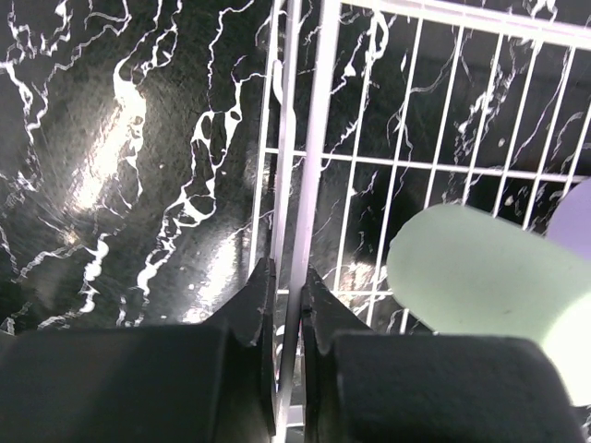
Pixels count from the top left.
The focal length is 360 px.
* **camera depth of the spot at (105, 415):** 1.1 inches.
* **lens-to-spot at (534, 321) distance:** 6.1 inches.
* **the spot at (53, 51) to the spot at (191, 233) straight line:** 5.2 inches.
